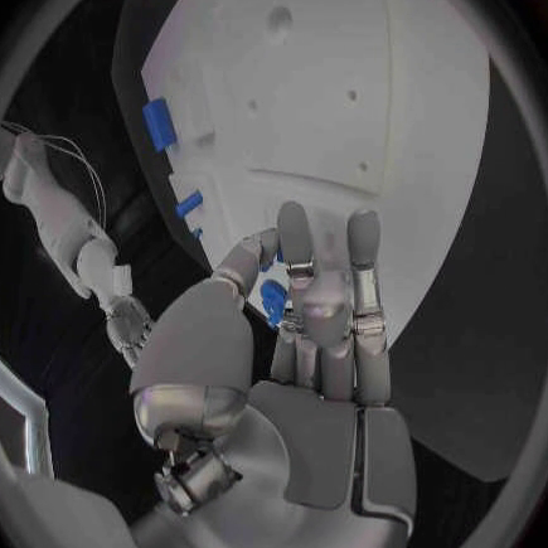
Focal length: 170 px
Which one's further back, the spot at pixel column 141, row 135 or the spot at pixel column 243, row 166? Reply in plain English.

I think the spot at pixel column 141, row 135.

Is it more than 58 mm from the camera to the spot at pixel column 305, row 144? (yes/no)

Yes.

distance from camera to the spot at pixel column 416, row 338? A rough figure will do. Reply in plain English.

Somewhere near 116 mm.

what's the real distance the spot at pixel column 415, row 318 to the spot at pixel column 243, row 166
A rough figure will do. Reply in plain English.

Around 184 mm, point to point.

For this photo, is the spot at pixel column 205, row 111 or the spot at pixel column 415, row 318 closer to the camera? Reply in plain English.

The spot at pixel column 415, row 318, I think.

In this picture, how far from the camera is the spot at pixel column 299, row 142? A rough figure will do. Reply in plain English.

The camera is 100 mm from the spot at pixel column 299, row 142.

